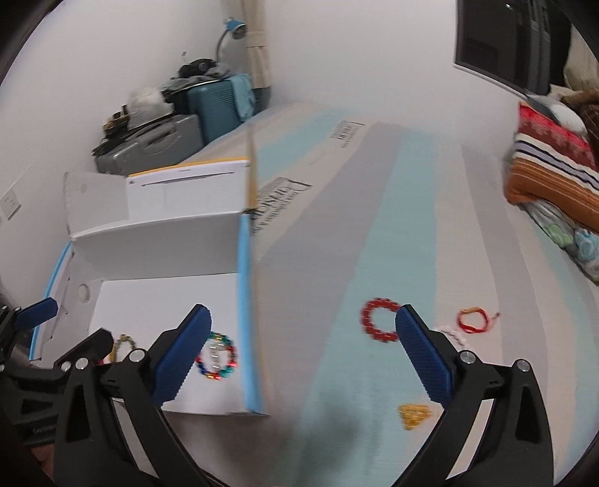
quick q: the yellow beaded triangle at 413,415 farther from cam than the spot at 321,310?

no

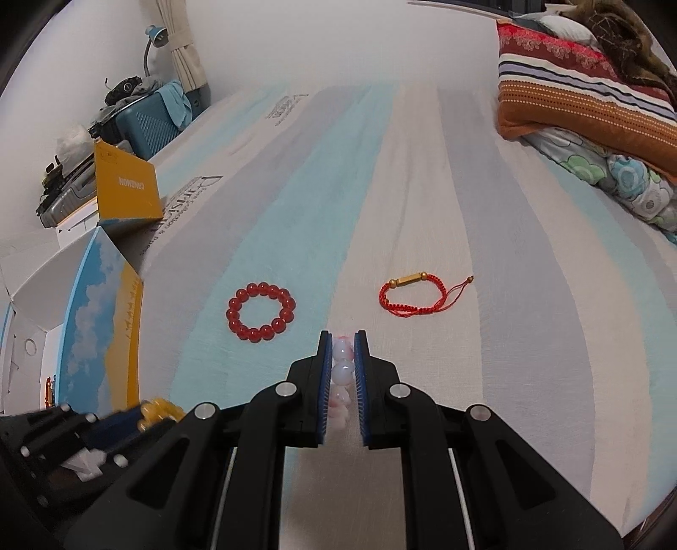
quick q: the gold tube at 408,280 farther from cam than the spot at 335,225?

no

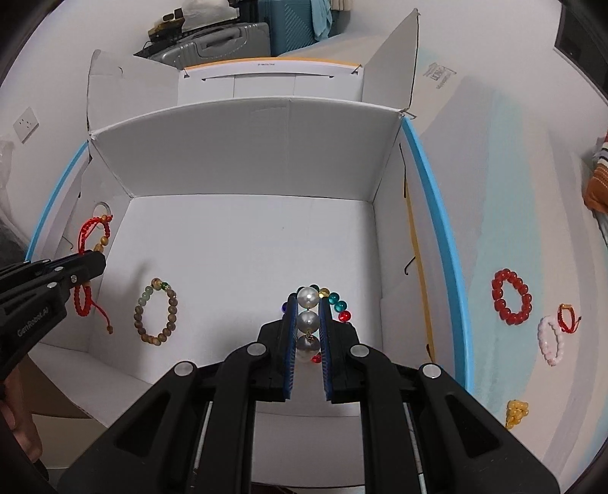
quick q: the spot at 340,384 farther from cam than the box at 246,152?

no

